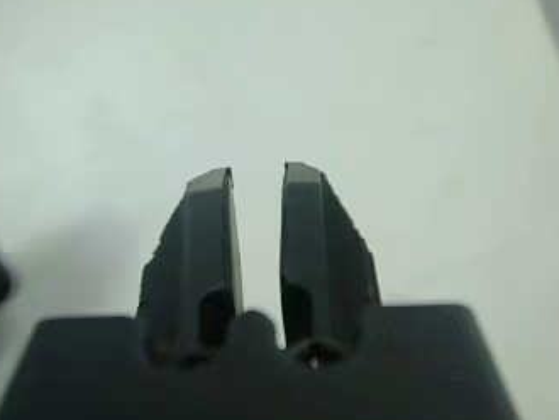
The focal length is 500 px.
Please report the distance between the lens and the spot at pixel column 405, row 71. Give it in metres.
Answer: 0.275
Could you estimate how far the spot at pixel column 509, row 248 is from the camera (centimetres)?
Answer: 34.8
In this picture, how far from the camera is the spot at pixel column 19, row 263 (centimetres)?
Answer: 11.9
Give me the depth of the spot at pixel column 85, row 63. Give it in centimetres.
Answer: 13.8
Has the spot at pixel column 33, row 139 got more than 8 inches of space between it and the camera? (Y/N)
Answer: N
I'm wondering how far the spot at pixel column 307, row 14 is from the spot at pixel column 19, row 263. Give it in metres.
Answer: 0.157
